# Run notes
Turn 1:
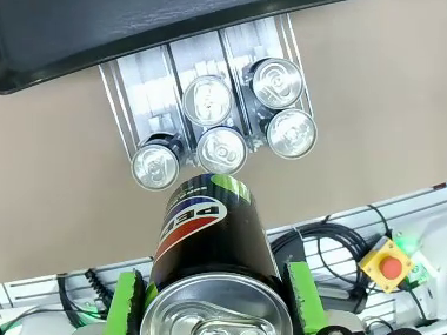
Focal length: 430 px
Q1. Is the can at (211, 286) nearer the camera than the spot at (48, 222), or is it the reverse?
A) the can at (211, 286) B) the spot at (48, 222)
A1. A

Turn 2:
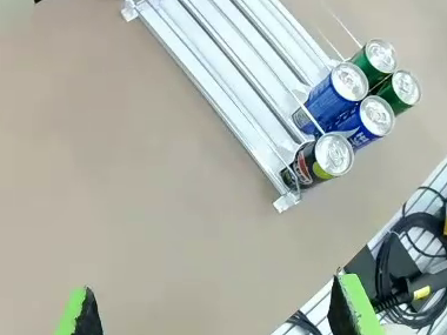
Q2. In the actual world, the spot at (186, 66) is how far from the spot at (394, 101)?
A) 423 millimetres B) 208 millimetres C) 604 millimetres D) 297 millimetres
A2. D

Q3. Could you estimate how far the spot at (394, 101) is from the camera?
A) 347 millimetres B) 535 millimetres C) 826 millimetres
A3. B

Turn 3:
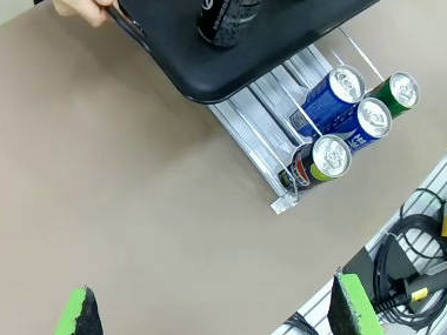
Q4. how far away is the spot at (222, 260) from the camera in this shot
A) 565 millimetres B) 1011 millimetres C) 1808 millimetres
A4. A

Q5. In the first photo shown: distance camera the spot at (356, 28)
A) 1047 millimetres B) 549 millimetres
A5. B

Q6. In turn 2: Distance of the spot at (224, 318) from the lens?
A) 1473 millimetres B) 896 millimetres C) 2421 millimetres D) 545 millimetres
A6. D

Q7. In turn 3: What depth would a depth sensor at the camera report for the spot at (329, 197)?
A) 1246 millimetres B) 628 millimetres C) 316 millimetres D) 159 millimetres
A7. B

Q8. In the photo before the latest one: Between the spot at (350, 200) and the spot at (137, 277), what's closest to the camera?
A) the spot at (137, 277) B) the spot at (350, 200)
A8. A

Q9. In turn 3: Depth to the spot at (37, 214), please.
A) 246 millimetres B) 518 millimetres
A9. B

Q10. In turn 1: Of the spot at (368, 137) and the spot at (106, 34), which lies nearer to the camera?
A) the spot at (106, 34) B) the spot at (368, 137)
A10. A

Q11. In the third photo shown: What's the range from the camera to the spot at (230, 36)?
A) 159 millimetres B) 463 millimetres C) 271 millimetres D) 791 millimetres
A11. B

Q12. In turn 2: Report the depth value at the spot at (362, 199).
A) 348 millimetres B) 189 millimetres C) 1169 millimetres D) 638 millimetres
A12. D

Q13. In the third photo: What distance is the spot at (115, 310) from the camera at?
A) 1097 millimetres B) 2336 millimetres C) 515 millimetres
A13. C

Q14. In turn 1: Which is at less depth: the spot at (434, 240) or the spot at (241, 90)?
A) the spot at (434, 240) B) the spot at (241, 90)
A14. B

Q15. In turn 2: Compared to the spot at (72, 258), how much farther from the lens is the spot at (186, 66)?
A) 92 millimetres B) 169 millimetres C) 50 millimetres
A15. A

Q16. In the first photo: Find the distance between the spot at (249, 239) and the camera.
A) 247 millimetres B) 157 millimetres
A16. B

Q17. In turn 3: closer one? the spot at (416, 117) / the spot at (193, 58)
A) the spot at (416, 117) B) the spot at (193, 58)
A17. B

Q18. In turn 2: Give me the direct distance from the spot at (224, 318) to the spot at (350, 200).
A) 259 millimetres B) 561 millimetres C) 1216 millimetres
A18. A

